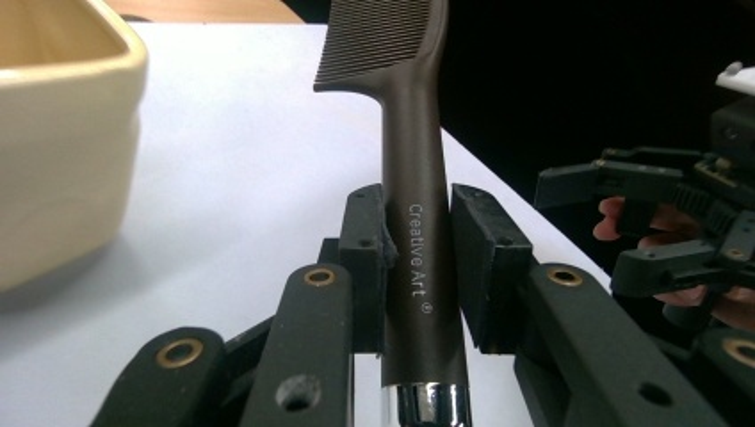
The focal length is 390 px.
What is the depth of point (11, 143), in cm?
11.1
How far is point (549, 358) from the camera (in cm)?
6.8
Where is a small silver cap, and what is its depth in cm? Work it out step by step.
Position in the image: (431, 404)
Endpoints: (383, 404), (469, 404)
Size in the image = 469 - 383 = 86 px
Actual size ≈ 1.8 cm
Depth = focal length × actual size / size in the image = 390 × 1.8 / 86 = 8.2 cm
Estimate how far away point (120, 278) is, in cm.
19.3
